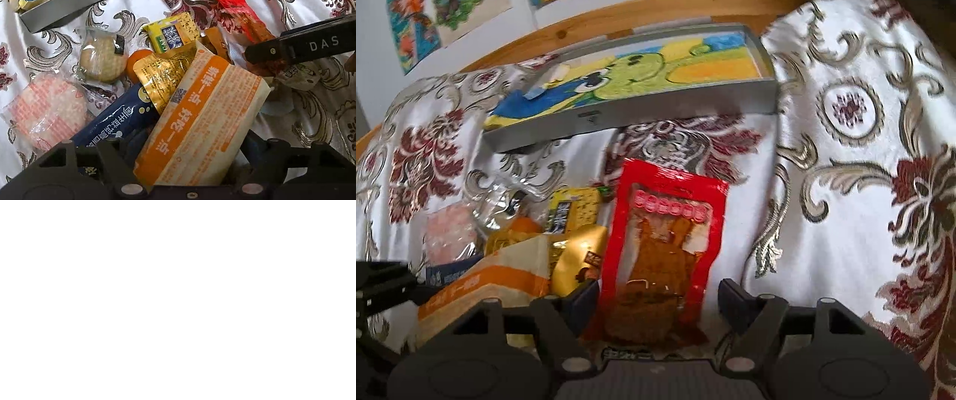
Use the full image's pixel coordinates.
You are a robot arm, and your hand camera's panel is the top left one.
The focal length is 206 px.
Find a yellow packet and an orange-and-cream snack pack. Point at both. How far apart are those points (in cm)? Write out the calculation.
Yellow packet: at (172, 33), depth ≈ 21.4 cm
Orange-and-cream snack pack: at (201, 119), depth ≈ 12.1 cm
Gap in the image plane ≈ 7.9 cm
Depth gap = 21.4 - 12.1 = 9.3 cm
Total distance = sqrt(gap in the image plane^2 + depth gap^2) = sqrt(7.9^2 + 9.3^2) = 12.2 cm
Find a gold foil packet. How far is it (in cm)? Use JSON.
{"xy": [157, 75], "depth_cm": 16.3}
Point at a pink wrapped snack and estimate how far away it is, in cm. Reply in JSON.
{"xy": [48, 108], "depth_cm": 14.7}
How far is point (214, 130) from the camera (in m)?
0.119
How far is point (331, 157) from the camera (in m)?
0.072
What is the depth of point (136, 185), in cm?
6.1
